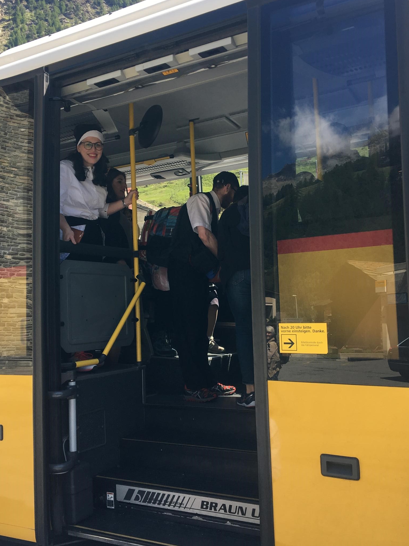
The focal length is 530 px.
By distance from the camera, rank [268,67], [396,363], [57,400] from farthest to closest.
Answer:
[57,400], [268,67], [396,363]

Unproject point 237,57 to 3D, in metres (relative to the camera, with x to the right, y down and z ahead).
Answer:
(0.17, -1.11, 2.71)

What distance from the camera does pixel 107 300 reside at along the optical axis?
3651 mm

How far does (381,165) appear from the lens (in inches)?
81.4

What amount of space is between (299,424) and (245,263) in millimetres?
1500

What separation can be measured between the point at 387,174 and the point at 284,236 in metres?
0.48

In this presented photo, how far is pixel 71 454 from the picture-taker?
2.94 meters

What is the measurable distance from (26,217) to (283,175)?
1507 mm

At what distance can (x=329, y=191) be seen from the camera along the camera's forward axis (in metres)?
2.19

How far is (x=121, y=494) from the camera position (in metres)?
3.11

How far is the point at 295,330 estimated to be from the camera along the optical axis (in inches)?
86.3

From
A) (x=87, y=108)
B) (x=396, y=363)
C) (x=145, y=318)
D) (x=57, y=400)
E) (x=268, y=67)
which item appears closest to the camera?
(x=396, y=363)

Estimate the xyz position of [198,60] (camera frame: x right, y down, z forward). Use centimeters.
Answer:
(-3, -110, 273)

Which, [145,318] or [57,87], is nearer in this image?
[57,87]

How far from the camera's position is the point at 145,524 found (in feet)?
9.53

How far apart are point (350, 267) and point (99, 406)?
76.7 inches

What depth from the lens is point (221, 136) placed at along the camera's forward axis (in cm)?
487

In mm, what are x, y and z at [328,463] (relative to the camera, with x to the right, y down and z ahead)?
(487, 745, 2072)

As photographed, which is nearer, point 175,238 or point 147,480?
point 147,480

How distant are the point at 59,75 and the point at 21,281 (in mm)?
1188

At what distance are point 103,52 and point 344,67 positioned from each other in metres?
1.33

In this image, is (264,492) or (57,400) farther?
(57,400)

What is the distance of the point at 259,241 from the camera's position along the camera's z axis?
7.49ft
